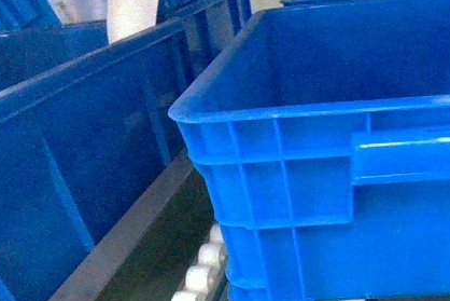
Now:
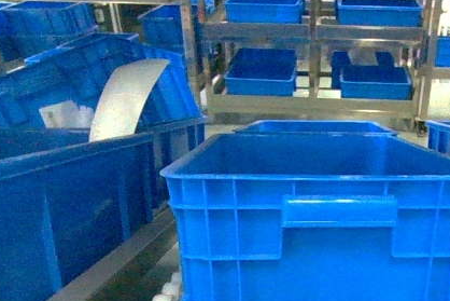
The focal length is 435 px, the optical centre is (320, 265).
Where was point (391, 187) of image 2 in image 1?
out of view
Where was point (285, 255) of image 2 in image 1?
[359, 216]
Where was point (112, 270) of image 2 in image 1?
[150, 216]
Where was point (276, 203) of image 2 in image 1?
[342, 146]
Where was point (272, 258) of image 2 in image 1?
[341, 222]
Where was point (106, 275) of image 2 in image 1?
[142, 225]
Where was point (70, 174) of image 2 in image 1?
[75, 101]
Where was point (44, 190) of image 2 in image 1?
[42, 133]
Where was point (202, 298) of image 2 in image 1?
[252, 271]
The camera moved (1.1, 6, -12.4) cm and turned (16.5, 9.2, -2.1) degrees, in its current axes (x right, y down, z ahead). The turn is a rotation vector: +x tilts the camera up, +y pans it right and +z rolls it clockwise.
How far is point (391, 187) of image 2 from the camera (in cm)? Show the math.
Match in image 1: out of view, so can't triangulate
Estimated depth ≈ 38.8 cm
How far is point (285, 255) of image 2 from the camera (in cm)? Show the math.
Match in image 1: (359, 216)
Lens distortion: small
Without the rotation = (359, 216) rotated by (-16.5, -9.2, 2.1) degrees = (288, 343)
Parallax in y = 343 - 255 = 88 px
Pixels from centre = 343 - 265 = 78 px
Depth = (focal length × move down - pixels from centre × move ahead) / parallax = (435 × 6 - 78 × (-12.4)) / 88 = (2610 - (-967.2)) / 88 = 3577.2 / 88 = 40.6 cm
